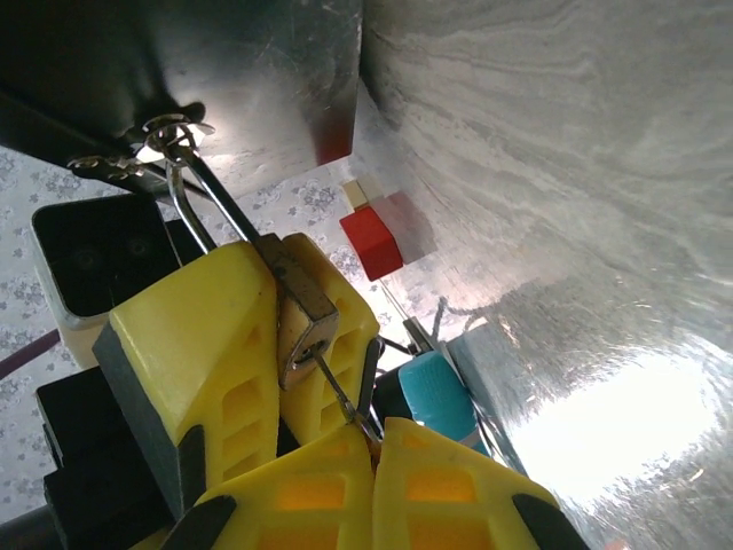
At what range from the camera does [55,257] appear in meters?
0.149

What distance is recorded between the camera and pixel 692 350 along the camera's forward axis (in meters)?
0.069

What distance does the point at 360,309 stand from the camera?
11.4 cm

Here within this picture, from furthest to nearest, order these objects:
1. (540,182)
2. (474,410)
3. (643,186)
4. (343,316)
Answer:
(474,410)
(343,316)
(540,182)
(643,186)

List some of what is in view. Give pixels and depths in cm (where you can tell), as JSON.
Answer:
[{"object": "padlock", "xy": [301, 327], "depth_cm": 9.5}, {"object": "key", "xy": [347, 408]}]

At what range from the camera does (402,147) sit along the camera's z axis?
184mm

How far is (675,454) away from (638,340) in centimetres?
2.7

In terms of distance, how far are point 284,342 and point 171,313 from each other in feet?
0.082

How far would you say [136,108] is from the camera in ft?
0.338

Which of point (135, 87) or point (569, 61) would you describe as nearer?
point (569, 61)

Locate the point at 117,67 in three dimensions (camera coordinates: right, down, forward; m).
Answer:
(-0.050, -0.041, 0.088)

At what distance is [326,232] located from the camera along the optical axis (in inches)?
26.66

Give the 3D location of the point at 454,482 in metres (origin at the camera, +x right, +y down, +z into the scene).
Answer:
(0.014, 0.034, 0.072)

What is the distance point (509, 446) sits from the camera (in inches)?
11.14

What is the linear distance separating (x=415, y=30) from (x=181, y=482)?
0.123 meters

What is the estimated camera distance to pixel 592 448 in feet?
0.440

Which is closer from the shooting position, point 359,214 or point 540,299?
point 540,299
